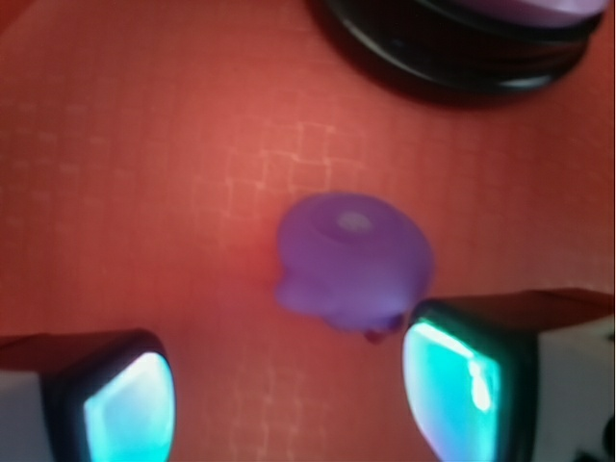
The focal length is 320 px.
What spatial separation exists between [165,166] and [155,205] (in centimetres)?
1.2

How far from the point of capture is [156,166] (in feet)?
0.31

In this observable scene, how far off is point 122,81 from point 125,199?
3.7cm

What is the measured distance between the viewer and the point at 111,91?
0.09 meters

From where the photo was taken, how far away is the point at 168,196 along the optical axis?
0.309 ft

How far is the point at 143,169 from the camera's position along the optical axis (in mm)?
94

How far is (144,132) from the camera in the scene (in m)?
0.09

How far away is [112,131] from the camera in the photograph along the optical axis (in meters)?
0.09

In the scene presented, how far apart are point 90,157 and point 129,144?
1.3 cm

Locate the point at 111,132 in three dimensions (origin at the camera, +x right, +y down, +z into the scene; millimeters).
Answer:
(-55, -31, 94)

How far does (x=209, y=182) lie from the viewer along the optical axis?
0.10 m

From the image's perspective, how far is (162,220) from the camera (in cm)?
9.4

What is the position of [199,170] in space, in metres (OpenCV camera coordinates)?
(-0.028, -0.019, 0.095)
